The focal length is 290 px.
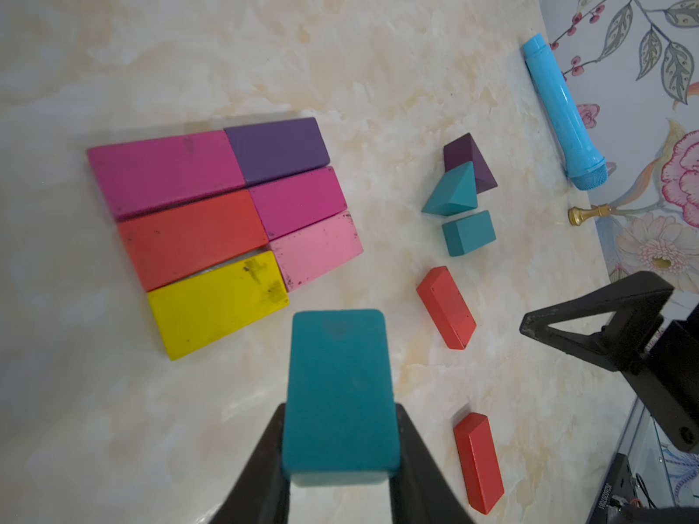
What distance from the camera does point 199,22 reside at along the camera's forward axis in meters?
0.165

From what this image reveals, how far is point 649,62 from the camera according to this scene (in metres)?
0.486

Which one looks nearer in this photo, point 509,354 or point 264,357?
point 264,357

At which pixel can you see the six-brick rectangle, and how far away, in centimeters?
[195, 236], 13.6 centimeters

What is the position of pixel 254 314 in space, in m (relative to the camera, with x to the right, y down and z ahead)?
(-0.048, 0.025, 0.149)

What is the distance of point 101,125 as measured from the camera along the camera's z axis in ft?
0.432

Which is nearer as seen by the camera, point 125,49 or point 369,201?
point 125,49

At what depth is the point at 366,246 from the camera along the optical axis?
21.7 centimetres

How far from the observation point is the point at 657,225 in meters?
0.524

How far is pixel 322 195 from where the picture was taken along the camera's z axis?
18.2 centimetres

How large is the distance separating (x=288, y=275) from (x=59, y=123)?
0.118 meters

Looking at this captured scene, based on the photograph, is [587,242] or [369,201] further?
[587,242]

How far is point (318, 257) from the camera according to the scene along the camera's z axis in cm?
17.4

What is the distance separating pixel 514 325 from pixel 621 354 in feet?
0.436

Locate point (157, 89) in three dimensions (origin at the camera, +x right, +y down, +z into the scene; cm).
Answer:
(-9.9, -8.3, 14.7)

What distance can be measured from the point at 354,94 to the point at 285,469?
23.3cm

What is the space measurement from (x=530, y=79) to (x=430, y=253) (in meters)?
0.385

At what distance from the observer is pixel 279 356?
168 mm
